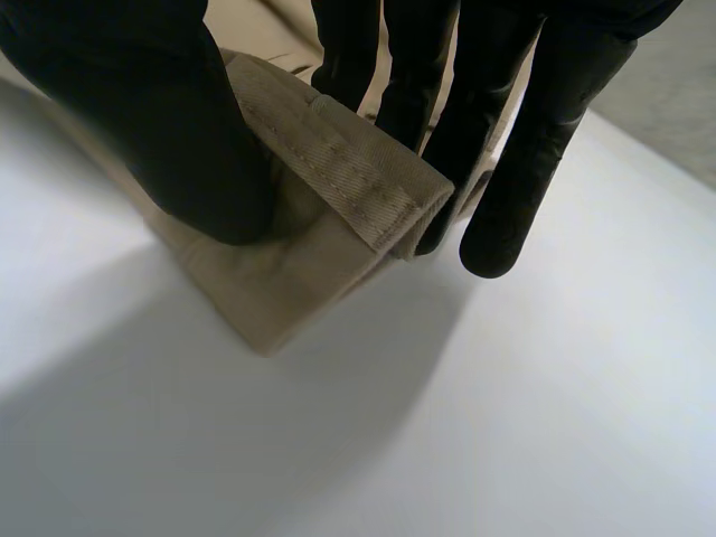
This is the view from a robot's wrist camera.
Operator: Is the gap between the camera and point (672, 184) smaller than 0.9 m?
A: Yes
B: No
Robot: A
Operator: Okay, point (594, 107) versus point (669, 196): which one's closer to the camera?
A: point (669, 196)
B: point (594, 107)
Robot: A
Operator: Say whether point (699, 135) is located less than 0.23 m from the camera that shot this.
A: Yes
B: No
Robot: B
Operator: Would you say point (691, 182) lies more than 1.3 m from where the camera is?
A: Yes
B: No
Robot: B
